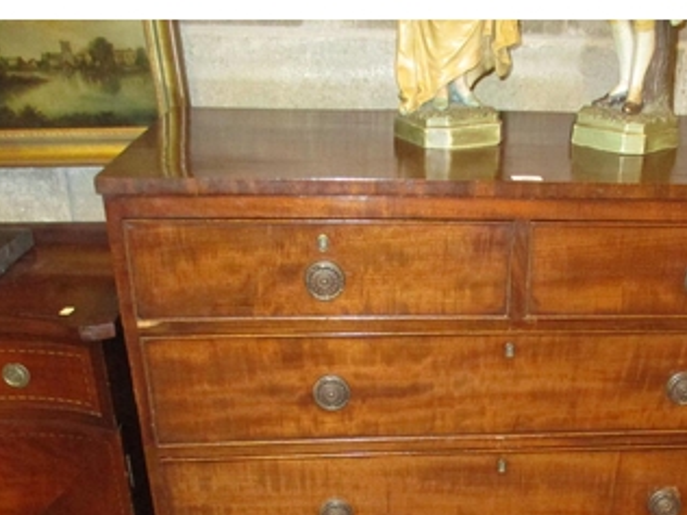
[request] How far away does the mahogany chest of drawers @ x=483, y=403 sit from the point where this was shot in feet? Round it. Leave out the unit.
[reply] 5
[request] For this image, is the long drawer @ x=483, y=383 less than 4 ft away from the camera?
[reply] No.
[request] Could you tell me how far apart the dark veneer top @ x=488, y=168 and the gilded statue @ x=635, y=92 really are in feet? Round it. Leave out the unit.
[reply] 1
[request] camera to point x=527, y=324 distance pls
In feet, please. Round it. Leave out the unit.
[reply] 5
